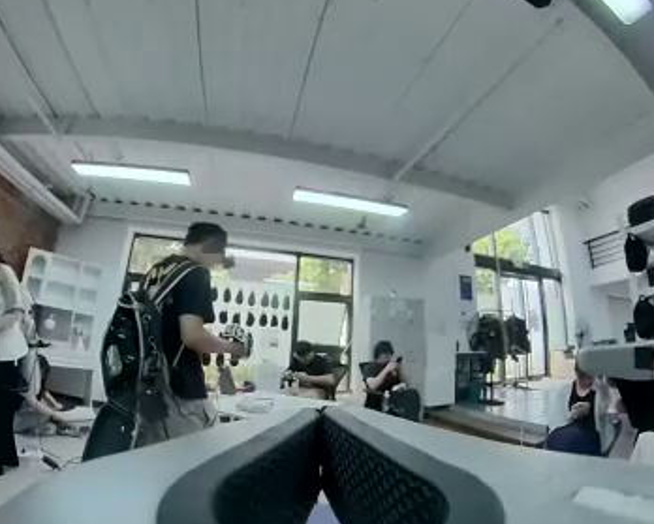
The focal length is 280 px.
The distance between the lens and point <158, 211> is 3.78 m.
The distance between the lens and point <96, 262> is 3.46 m.
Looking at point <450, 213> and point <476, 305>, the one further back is point <476, 305>.
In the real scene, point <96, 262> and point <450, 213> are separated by 5.11 m, point to point.
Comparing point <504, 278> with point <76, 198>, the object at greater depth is point <504, 278>.
